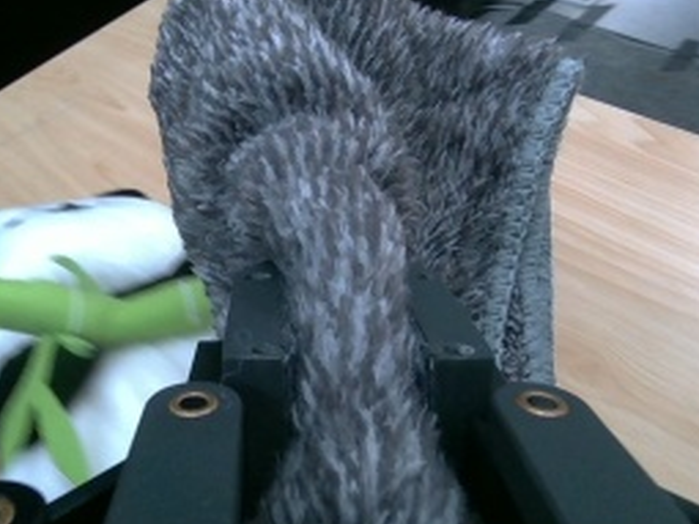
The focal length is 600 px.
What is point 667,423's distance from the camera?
0.281m

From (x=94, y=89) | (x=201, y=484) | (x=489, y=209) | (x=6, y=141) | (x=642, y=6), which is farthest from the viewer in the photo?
(x=642, y=6)

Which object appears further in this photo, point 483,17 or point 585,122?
point 483,17

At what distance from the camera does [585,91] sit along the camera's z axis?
4.765ft

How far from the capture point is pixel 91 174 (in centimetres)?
41.6

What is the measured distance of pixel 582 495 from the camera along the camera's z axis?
0.192 feet

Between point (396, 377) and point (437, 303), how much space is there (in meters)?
0.016

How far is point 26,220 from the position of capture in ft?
0.774

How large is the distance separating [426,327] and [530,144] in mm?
80

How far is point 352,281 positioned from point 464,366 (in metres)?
0.018

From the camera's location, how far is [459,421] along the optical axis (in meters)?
0.077

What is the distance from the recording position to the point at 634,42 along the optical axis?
1.550m

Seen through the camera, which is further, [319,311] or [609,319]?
[609,319]

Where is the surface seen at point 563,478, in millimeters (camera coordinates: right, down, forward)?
(21, 21, 61)

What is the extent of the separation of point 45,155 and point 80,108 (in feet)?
0.185

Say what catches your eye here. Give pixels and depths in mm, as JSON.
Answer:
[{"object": "green bamboo stalk", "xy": [75, 308], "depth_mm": 213}, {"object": "panda", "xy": [100, 262], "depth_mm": 229}]

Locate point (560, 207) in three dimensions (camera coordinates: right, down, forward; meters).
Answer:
(0.122, -0.032, 0.366)

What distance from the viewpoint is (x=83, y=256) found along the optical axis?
8.98 inches
